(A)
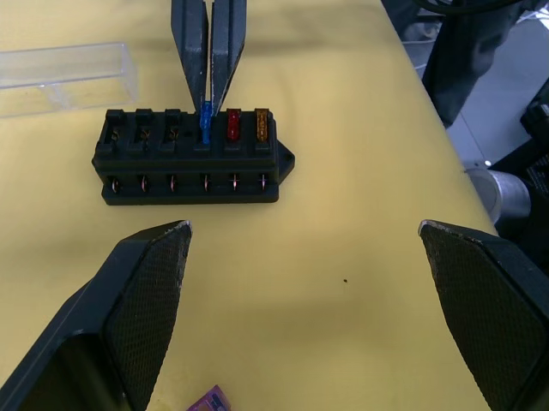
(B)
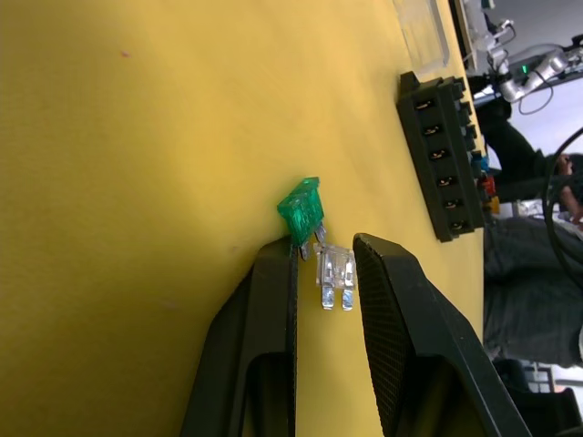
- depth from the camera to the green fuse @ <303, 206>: 0.095 m
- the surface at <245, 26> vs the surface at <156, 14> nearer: The surface at <156, 14>
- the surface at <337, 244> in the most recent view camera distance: 0.118 m
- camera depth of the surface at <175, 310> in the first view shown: 0.089 m
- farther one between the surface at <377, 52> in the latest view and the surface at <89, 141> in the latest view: The surface at <377, 52> in the latest view
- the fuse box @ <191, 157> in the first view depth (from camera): 0.164 m
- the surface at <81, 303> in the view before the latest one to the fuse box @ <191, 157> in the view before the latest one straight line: 0.112 m
